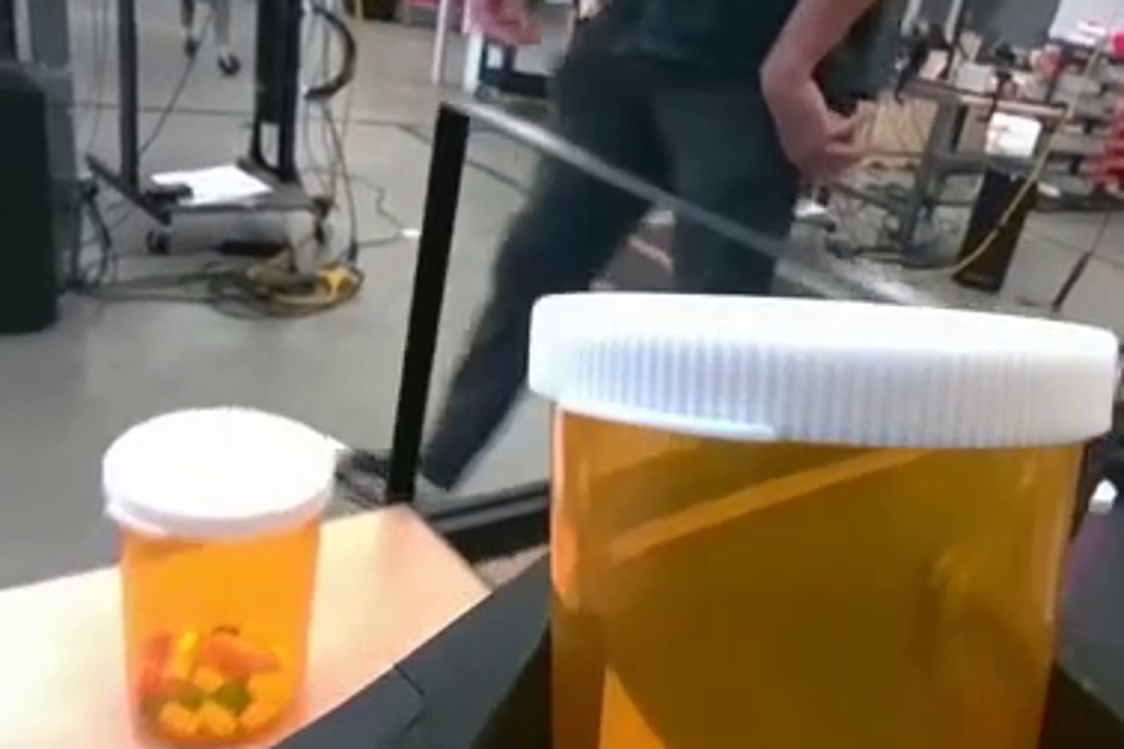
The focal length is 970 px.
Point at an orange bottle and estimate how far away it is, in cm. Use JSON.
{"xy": [816, 658], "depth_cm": 7.3}
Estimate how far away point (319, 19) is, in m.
2.993
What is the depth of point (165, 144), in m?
3.446
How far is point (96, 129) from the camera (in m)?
3.070
